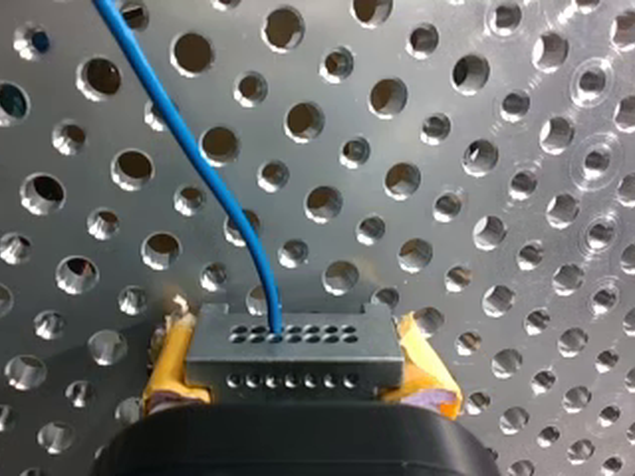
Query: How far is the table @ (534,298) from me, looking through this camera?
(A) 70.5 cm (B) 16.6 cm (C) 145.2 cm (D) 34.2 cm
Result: (B)
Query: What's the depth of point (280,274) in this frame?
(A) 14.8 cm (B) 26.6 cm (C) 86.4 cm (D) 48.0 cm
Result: (A)
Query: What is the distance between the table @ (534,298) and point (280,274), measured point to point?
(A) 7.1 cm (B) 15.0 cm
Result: (A)
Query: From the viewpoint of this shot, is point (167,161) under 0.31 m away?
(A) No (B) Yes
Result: (B)
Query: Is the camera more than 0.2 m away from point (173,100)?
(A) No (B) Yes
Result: (A)
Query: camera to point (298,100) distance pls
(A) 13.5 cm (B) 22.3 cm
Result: (A)
